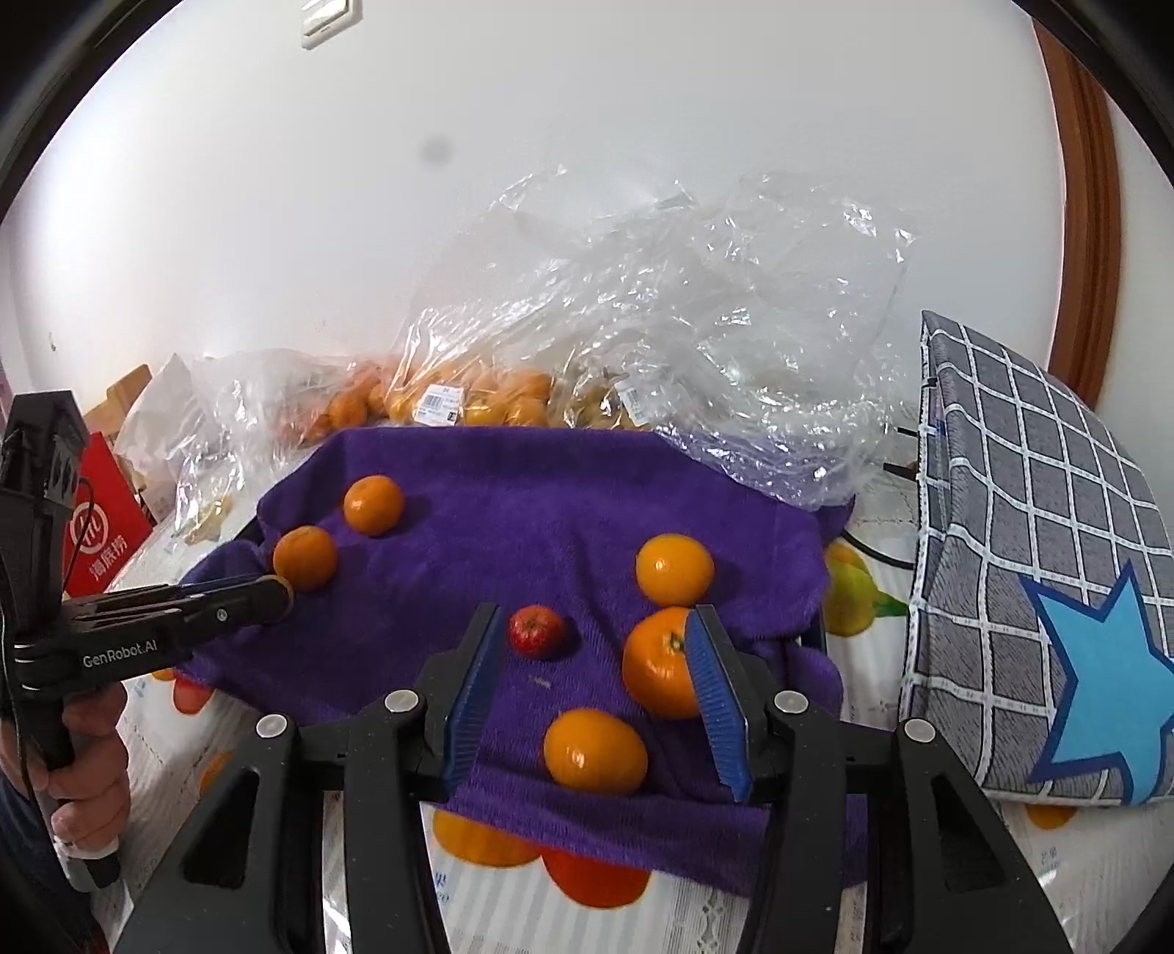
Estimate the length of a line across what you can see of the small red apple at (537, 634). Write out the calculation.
Real size ≈ 2.2 cm
Opposite edges: (537, 605), (537, 658)
Size in the image = 658 - 605 = 53 px
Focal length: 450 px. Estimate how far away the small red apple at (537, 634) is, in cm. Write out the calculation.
Distance from the camera = focal length * real size / size in the image = 450 * 2.2 / 53 = 18.7 cm
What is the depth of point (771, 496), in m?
0.212
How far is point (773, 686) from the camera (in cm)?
8.0
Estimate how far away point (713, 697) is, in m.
0.088
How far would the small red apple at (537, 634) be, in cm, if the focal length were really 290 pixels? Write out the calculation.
Distance from the camera = focal length * real size / size in the image = 290 * 2.2 / 53 = 12.0 cm
